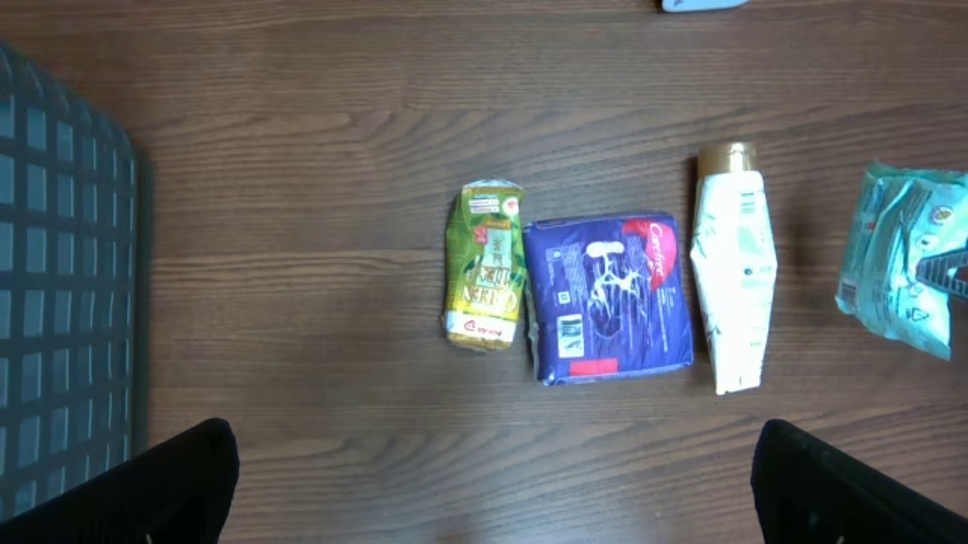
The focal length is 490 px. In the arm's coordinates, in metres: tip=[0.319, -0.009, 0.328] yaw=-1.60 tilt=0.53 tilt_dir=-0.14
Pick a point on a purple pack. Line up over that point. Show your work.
Purple pack: at (610, 333)
Where the gripper would land: (460, 341)
Offset right in the picture ≈ 0.113 m
Offset up in the picture ≈ 0.008 m
Picture right, in the arm's axes = (cos(yaw), sin(yaw)) = (cos(-1.60), sin(-1.60)) = (-0.029, -1.000)
Picture up, in the arm's axes = (-sin(yaw), cos(yaw)) = (1.000, -0.029)
Move = offset right × picture right + offset up × picture up = 0.113 × (-0.029, -1.000) + 0.008 × (1.000, -0.029) = (0.005, -0.113) m
New position = tip + move = (0.319, -0.009) + (0.005, -0.113) = (0.324, -0.122) m
Distance to move = √(0.005² + (-0.113)²) = 0.113 m
Lined up before moving (within 0.02 m)? 0.113 ≥ 0.02, so no
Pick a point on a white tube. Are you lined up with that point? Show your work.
White tube: at (734, 251)
Where the gripper would land: (460, 341)
Offset right in the picture ≈ 0.229 m
Offset up in the picture ≈ 0.076 m
Picture right, in the arm's axes = (cos(yaw), sin(yaw)) = (cos(-1.60), sin(-1.60)) = (-0.029, -1.000)
Picture up, in the arm's axes = (-sin(yaw), cos(yaw)) = (1.000, -0.029)
Move = offset right × picture right + offset up × picture up = 0.229 × (-0.029, -1.000) + 0.076 × (1.000, -0.029) = (0.069, -0.231) m
New position = tip + move = (0.319, -0.009) + (0.069, -0.231) = (0.388, -0.240) m
Distance to move = √(0.069² + (-0.231)²) = 0.241 m
Lined up (within 0.02 m)? 0.241 ≥ 0.02, so no
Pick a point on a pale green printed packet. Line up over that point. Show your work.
Pale green printed packet: at (909, 228)
Where the gripper would land: (460, 341)
Offset right in the picture ≈ 0.298 m
Offset up in the picture ≈ 0.083 m
Picture right, in the arm's axes = (cos(yaw), sin(yaw)) = (cos(-1.60), sin(-1.60)) = (-0.029, -1.000)
Picture up, in the arm's axes = (-sin(yaw), cos(yaw)) = (1.000, -0.029)
Move = offset right × picture right + offset up × picture up = 0.298 × (-0.029, -1.000) + 0.083 × (1.000, -0.029) = (0.074, -0.300) m
New position = tip + move = (0.319, -0.009) + (0.074, -0.300) = (0.393, -0.309) m
Distance to move = √(0.074² + (-0.300)²) = 0.309 m
Lined up before moving (within 0.02 m)? 0.309 ≥ 0.02, so no
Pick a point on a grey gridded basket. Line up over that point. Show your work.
Grey gridded basket: at (76, 191)
Where the gripper would land: (460, 341)
Offset right in the picture ≈ -0.250 m
Offset up in the picture ≈ 0.100 m
Picture right, in the arm's axes = (cos(yaw), sin(yaw)) = (cos(-1.60), sin(-1.60)) = (-0.029, -1.000)
Picture up, in the arm's axes = (-sin(yaw), cos(yaw)) = (1.000, -0.029)
Move = offset right × picture right + offset up × picture up = -0.250 × (-0.029, -1.000) + 0.100 × (1.000, -0.029) = (0.107, 0.247) m
New position = tip + move = (0.319, -0.009) + (0.107, 0.247) = (0.426, 0.238) m
Distance to move = √(0.107² + 0.247²) = 0.269 m
Lined up before moving (within 0.02 m)? 0.269 ≥ 0.02, so no
